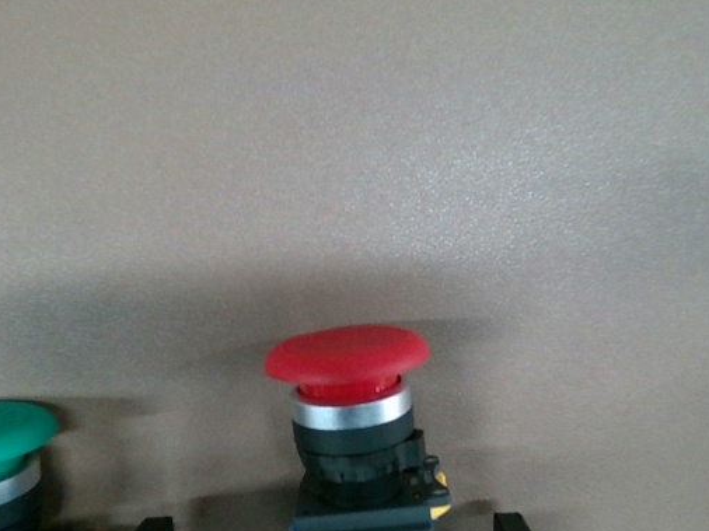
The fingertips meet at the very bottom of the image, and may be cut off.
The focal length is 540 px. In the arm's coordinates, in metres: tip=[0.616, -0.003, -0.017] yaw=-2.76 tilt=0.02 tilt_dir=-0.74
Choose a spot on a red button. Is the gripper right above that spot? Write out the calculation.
Red button: at (349, 356)
Going straight down, the gripper lands at: (334, 524)
Gap right in the picture ≈ 0.007 m
Gap up in the picture ≈ 0.057 m
Picture right, in the arm's axes = (cos(yaw), sin(yaw)) = (cos(-2.76), sin(-2.76)) = (-0.928, -0.372)
Picture up, in the arm's axes = (-sin(yaw), cos(yaw)) = (0.372, -0.928)
Move = gap right × picture right + gap up × picture up = 0.007 × (-0.928, -0.372) + 0.057 × (0.372, -0.928) = (0.015, -0.056) m
New position = tip + move = (0.616, -0.003) + (0.015, -0.056) = (0.631, -0.059) m
Distance to move = √(0.015² + (-0.056)²) = 0.058 m
Lined up (within 0.02 m)? 0.058 ≥ 0.02, so no
